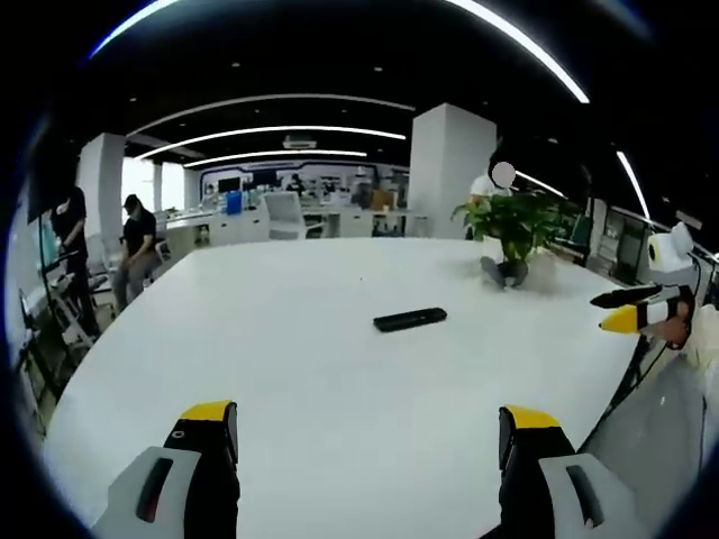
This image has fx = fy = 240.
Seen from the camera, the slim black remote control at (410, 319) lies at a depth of 44 cm.
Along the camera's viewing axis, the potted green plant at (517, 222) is 62 cm out.
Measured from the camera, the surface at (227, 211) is 249 cm away.
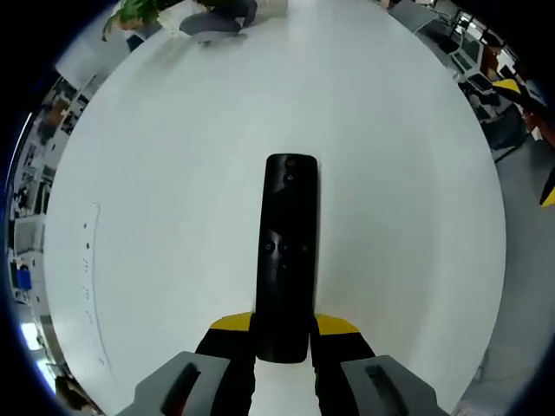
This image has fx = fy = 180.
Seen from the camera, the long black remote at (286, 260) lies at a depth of 11 cm.
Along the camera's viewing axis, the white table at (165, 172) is 15 cm out.
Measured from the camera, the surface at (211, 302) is 13 cm away.
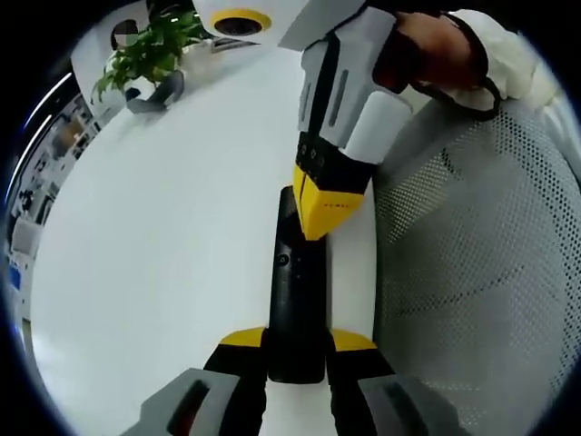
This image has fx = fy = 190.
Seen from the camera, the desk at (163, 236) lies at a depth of 16 cm.
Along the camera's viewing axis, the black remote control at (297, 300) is 12 cm out.
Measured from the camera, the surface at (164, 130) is 26 cm away.
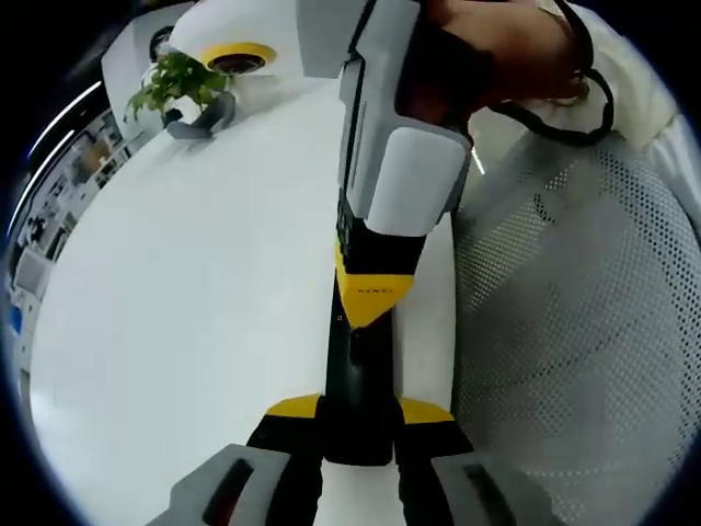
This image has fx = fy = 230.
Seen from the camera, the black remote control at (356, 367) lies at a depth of 12 cm.
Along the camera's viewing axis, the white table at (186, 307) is 15 cm out.
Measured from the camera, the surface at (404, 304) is 15 cm away.
